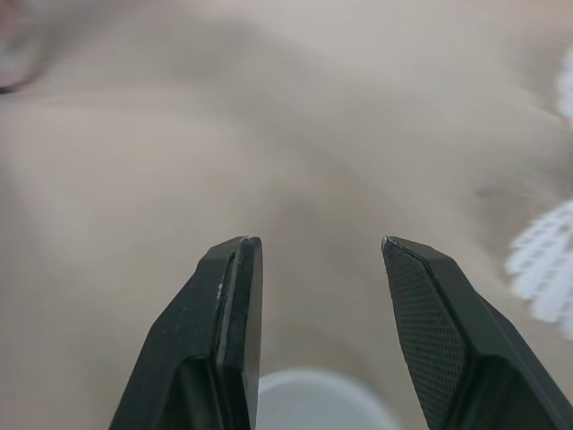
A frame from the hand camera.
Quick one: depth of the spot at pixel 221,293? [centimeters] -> 6.7 centimeters
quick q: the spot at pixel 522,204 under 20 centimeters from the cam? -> yes
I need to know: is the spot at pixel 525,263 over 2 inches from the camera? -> yes
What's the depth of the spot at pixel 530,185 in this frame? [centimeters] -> 14.6 centimeters
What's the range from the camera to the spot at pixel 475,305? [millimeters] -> 64 millimeters
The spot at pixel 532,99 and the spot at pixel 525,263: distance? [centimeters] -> 9.5 centimeters
